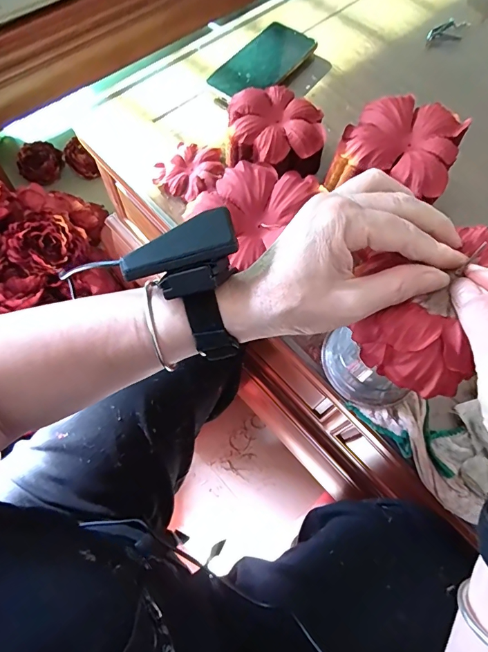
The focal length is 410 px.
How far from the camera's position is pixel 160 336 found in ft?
0.85

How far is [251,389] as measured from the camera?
2.946ft

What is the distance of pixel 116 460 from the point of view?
0.42 metres

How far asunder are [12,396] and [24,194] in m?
0.58

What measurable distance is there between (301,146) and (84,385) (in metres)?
0.32

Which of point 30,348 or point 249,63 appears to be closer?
point 30,348

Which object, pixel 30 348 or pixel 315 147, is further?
pixel 315 147

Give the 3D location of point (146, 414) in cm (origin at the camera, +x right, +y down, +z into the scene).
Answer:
(-10.0, 9.1, 41.8)

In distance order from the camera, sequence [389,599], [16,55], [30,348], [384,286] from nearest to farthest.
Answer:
[384,286] < [30,348] < [389,599] < [16,55]

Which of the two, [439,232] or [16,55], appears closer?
[439,232]

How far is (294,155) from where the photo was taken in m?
0.42

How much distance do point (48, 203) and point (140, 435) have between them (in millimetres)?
520

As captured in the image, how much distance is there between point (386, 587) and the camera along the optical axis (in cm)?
35.4

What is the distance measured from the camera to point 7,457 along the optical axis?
1.495ft

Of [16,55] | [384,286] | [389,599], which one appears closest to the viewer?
[384,286]

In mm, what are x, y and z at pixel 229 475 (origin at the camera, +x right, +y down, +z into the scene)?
(-30, 306, 835)

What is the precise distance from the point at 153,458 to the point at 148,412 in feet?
0.17

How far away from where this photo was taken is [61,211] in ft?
2.49

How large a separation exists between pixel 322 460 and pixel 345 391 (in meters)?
0.50

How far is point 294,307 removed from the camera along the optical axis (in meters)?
0.23

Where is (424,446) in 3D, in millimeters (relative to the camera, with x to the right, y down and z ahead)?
(150, 100, 340)

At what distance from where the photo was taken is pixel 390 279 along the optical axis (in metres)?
0.23

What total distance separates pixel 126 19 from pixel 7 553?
988 mm
